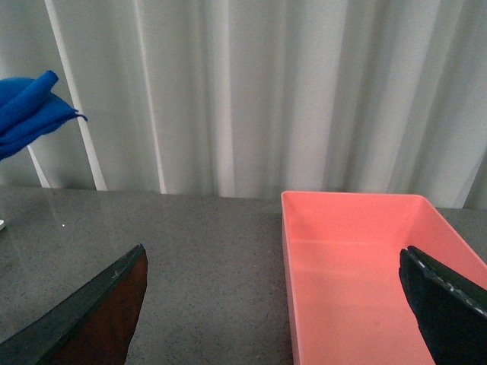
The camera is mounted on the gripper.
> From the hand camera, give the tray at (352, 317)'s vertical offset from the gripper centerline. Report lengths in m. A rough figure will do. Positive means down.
0.29
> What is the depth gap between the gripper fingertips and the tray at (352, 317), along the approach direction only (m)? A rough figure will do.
0.19
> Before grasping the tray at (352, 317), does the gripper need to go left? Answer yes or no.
no
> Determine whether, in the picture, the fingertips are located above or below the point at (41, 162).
below
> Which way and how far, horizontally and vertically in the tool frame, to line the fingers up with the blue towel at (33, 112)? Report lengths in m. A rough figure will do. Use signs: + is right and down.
(-0.29, 0.04)
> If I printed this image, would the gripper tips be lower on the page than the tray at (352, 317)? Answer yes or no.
no
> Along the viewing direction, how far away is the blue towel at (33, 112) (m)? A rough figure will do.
0.39
